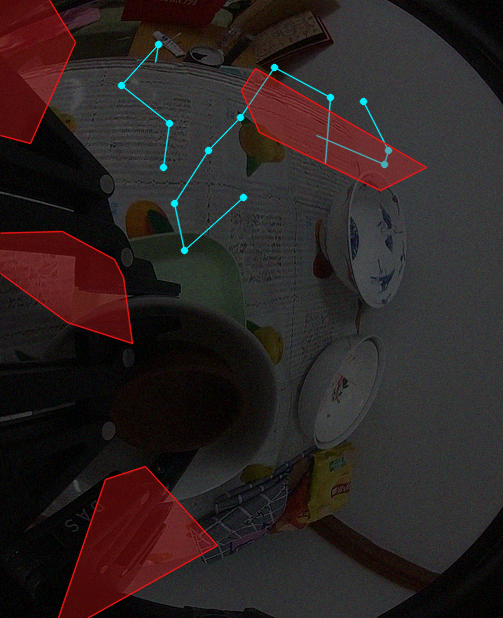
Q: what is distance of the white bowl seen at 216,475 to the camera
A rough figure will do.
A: 12 cm
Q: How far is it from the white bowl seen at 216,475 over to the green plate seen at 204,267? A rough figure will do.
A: 17 cm
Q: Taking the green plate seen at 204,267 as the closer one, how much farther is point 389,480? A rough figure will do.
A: 12 cm
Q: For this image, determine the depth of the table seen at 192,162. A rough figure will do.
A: 20 cm
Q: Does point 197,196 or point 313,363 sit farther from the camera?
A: point 313,363
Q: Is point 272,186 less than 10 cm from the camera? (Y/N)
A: N
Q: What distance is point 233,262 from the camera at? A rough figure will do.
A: 20 cm
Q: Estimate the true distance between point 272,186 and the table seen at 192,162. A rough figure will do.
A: 10 cm
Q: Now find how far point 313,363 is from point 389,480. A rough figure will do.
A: 39 cm
